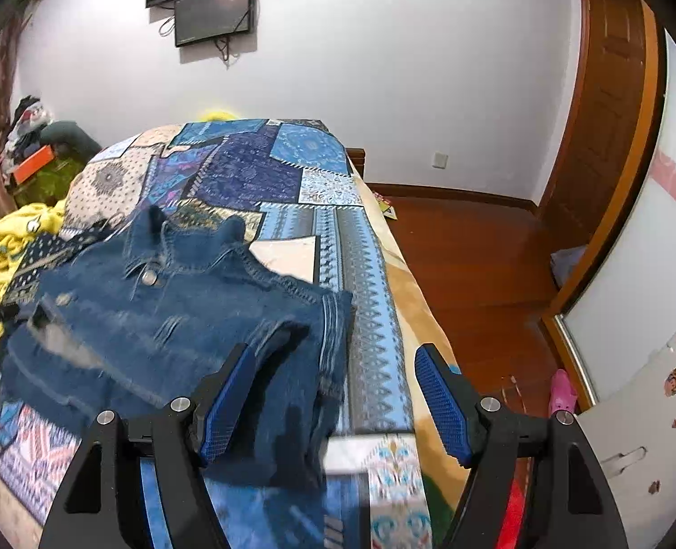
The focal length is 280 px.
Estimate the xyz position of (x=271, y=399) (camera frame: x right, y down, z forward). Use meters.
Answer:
(-0.048, 0.090, 0.183)

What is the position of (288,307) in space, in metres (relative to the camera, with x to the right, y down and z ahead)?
(-0.050, 0.033, 0.275)

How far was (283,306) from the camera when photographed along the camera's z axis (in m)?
0.277

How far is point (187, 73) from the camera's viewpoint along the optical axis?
98.6cm

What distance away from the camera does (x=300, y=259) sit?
0.350m

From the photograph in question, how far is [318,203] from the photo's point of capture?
52.0 centimetres

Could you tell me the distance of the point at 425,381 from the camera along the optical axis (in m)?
0.101

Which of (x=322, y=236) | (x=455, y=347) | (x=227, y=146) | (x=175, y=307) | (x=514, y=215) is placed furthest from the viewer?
(x=514, y=215)

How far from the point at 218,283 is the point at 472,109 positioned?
63.68 inches

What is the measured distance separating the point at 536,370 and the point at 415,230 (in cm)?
87.2

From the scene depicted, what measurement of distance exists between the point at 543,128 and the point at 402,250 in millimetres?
1382

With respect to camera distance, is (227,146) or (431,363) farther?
(227,146)

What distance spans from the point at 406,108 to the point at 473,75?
0.463m

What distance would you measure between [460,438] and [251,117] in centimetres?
153.8

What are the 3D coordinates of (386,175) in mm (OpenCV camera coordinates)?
(288, -584, 1546)

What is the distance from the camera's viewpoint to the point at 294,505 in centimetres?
14.0

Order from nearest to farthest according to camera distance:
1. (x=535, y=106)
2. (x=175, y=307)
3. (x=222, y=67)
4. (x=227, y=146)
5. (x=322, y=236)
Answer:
(x=175, y=307), (x=322, y=236), (x=227, y=146), (x=222, y=67), (x=535, y=106)

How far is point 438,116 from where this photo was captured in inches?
50.55

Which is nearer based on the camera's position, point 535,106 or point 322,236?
point 322,236

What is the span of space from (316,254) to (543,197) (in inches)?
76.43

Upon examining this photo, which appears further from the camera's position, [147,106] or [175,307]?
[147,106]

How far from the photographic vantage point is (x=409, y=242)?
4.157ft

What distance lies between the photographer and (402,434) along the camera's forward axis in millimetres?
193
